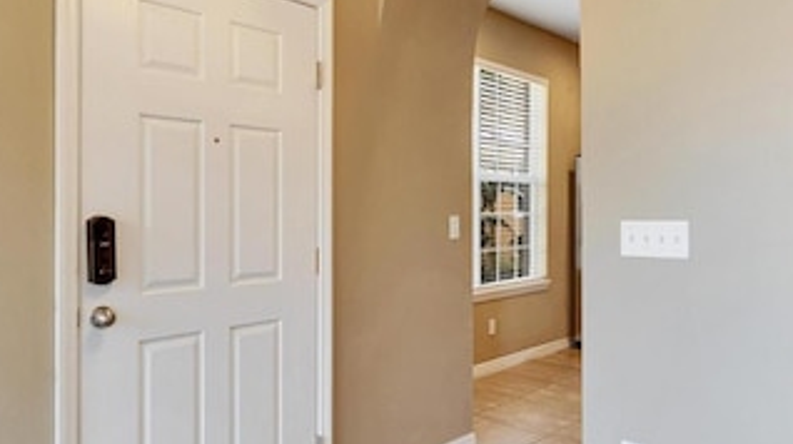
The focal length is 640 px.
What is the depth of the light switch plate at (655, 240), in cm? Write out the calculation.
Endpoints: (619, 239), (689, 239)
True size ≈ 22.1 cm
Size in the image = 689 - 619 = 70 px
Distance = focal length × true size / size in the image = 640 × 22.1 / 70 = 202.1 cm
